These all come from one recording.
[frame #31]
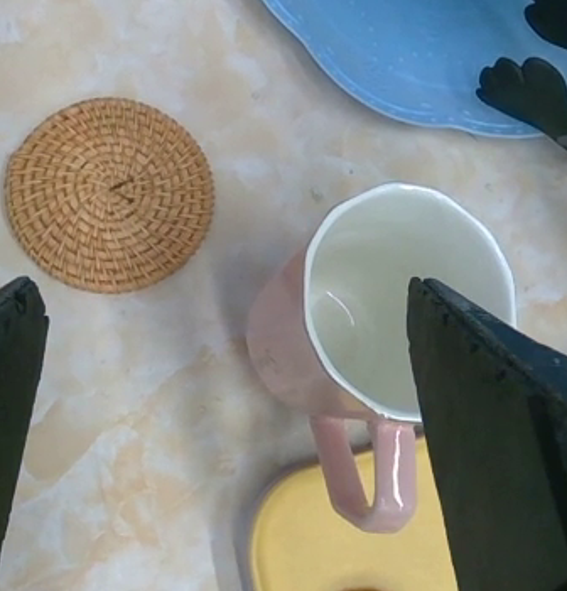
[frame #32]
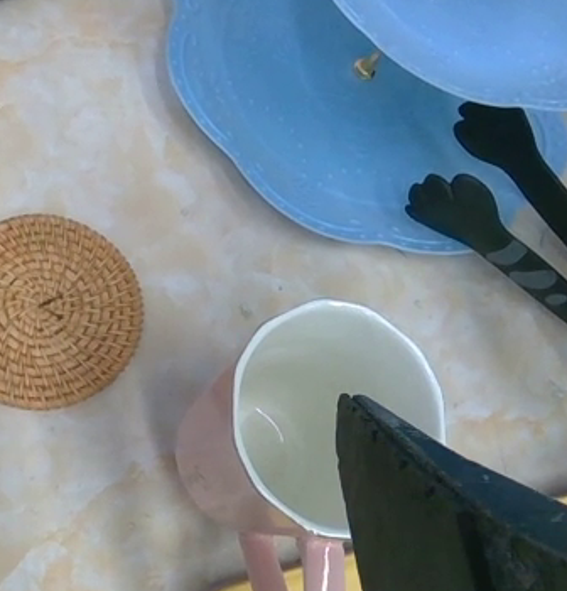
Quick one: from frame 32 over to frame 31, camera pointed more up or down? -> down
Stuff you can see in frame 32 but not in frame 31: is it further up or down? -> up
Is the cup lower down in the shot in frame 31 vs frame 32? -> no
